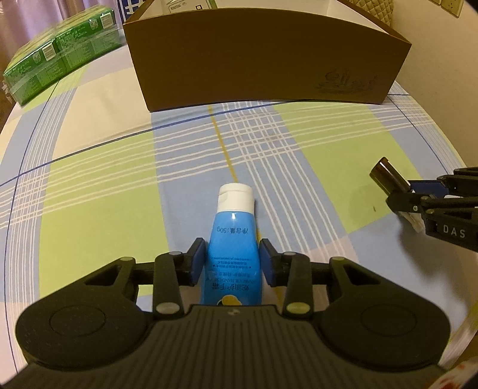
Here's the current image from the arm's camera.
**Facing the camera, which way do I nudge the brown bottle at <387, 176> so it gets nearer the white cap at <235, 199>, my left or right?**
Right.

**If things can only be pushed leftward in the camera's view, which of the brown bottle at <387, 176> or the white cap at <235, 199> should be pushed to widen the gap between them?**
The white cap.

